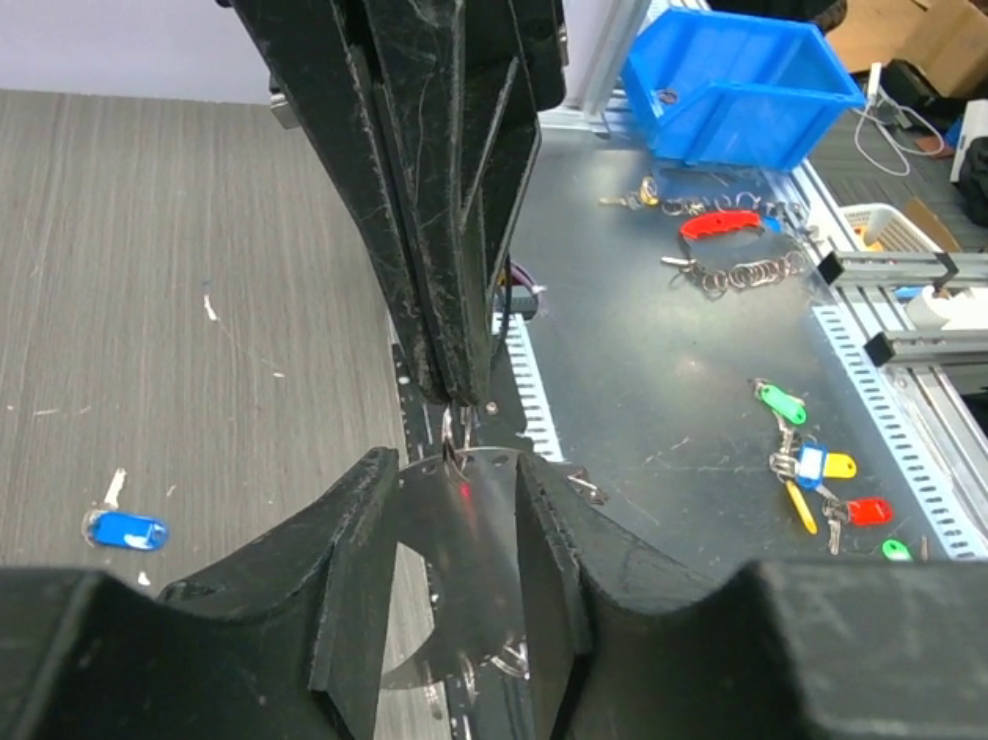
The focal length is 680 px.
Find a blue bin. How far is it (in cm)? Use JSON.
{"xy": [740, 87], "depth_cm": 73.9}
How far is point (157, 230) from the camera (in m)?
0.62
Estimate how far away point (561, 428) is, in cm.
58.5
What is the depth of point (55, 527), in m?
0.46
